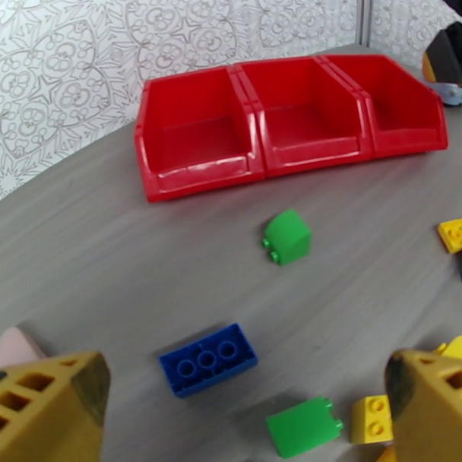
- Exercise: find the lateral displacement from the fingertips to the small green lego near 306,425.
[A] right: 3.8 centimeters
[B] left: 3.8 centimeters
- [A] right: 3.8 centimeters
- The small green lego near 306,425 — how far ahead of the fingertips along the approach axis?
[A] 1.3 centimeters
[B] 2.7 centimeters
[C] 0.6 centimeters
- [B] 2.7 centimeters
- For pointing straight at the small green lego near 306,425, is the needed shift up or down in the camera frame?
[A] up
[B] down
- [B] down
